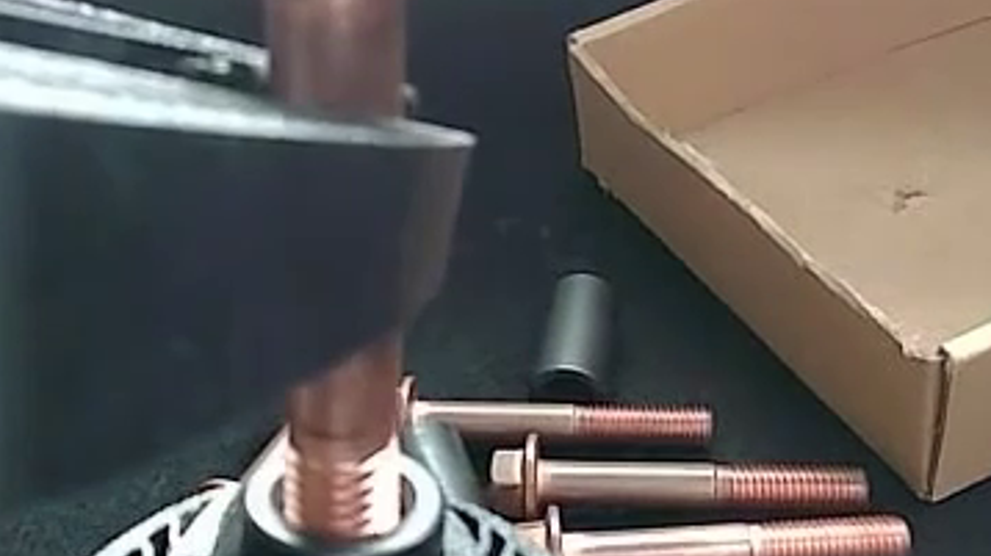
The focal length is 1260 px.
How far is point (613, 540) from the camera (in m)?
0.253
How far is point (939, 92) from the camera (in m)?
0.356
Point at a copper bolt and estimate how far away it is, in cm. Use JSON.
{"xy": [530, 485], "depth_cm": 26.0}
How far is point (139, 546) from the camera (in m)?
0.121
